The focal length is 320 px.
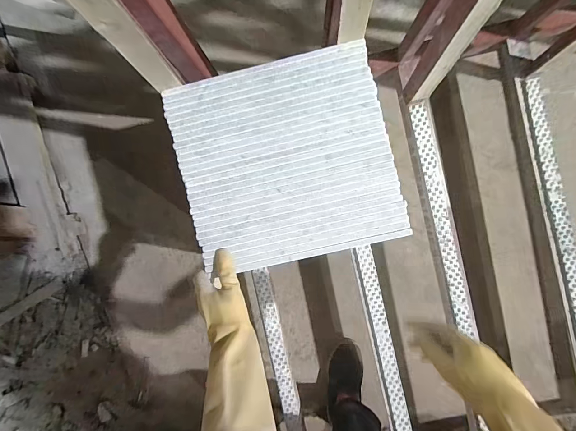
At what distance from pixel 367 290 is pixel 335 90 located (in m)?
0.478

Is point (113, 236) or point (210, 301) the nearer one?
point (210, 301)

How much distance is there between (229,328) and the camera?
0.405 metres

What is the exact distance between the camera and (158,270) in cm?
93.9

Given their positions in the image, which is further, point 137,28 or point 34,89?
point 34,89

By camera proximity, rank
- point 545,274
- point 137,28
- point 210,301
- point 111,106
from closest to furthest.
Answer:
point 137,28 → point 210,301 → point 545,274 → point 111,106

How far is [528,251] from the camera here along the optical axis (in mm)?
894

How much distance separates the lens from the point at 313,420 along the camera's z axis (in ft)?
3.071

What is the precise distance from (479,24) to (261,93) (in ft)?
1.096

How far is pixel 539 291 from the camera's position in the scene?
0.895 metres

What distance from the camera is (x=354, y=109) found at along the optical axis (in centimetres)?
45.2

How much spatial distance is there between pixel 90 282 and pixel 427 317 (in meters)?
0.997

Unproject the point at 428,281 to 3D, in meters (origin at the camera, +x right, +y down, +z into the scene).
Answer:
(0.404, 0.191, 0.915)

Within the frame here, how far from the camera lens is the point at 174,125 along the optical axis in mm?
467

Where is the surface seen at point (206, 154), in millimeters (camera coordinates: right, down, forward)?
(-119, -90, 467)

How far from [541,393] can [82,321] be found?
132.8cm

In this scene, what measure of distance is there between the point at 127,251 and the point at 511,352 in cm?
112.8

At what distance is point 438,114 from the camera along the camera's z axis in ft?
2.964

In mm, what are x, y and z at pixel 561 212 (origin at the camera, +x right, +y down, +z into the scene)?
(614, -7, 716)

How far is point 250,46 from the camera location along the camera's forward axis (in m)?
0.901

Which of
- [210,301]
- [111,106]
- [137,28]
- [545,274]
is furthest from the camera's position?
[111,106]

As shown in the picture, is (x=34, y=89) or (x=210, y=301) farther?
(x=34, y=89)

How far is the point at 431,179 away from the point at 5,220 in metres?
0.958
